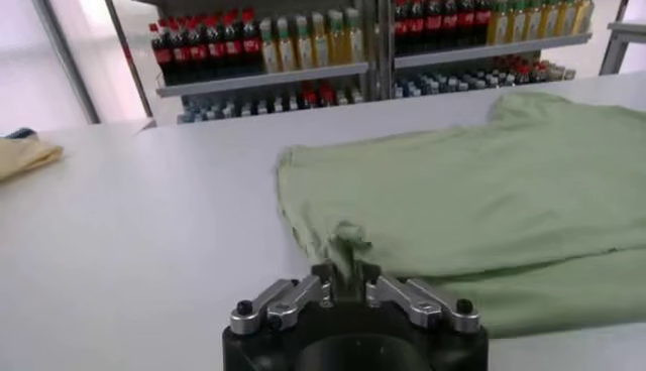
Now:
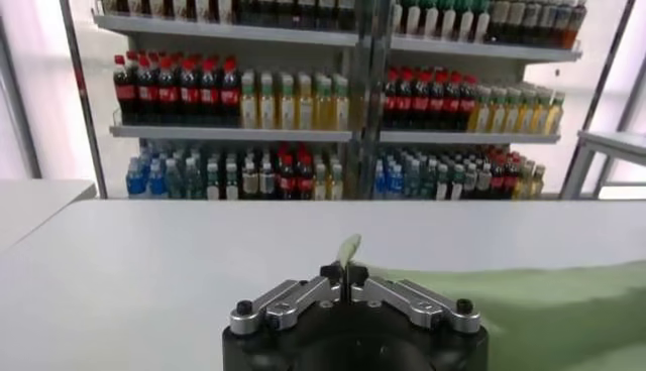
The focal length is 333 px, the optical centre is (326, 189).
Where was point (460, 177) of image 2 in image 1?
hidden
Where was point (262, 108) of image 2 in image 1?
[282, 51]
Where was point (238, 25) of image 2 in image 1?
out of view
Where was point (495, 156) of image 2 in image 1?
[520, 68]
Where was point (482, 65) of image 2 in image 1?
out of view
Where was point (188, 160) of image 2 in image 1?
[224, 110]
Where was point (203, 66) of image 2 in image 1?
[224, 20]
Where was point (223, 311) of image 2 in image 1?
[250, 171]
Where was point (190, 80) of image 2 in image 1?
[215, 35]
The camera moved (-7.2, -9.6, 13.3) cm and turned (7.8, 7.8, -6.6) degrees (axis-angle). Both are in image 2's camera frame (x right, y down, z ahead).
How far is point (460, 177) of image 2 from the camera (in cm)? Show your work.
Same point in image 1: hidden, so can't triangulate
Depth by eye ≈ 146.8 cm
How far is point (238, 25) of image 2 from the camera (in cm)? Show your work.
Same point in image 1: out of view, so can't triangulate
Depth by eye ≈ 111.4 cm
